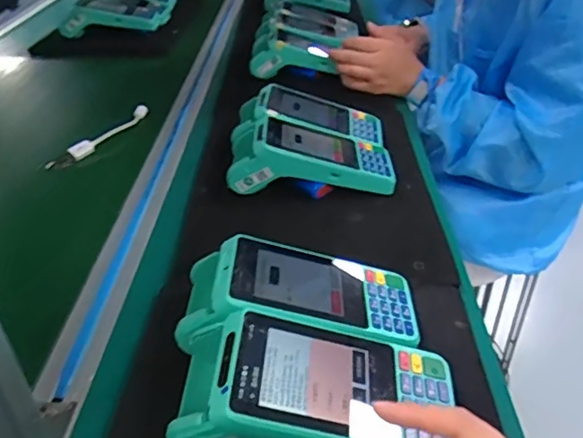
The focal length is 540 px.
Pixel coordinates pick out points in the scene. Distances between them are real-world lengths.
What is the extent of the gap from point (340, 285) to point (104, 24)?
852mm

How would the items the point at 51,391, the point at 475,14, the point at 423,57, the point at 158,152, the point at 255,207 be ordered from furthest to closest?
the point at 423,57 → the point at 475,14 → the point at 158,152 → the point at 255,207 → the point at 51,391

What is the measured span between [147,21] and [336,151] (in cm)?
63.8

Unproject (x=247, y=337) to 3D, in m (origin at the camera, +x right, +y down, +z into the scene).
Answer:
(-0.027, 0.073, 0.331)

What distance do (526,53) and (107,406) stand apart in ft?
2.150

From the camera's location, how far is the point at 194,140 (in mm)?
695

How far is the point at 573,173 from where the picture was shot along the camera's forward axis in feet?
2.569

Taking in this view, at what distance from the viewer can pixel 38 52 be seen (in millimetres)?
1035

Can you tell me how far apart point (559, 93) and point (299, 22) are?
1.459 feet

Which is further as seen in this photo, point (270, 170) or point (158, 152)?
point (158, 152)

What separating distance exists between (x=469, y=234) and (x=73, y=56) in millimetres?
820

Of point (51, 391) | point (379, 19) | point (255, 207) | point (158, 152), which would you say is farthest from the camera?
point (379, 19)

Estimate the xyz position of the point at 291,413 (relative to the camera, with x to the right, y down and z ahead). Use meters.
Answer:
(0.000, 0.110, 0.305)

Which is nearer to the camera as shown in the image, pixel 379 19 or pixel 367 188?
pixel 367 188

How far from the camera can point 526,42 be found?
0.711m

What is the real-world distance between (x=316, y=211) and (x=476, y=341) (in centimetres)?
20.1

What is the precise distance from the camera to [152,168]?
65.9 cm

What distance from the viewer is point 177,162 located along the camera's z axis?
2.088 feet

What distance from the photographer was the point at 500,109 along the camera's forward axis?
768 mm

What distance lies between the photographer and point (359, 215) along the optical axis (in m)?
0.541

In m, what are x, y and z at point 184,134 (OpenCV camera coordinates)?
(-0.141, -0.111, 0.711)

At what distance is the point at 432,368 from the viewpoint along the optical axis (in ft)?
1.158

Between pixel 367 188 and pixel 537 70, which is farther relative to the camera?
pixel 537 70
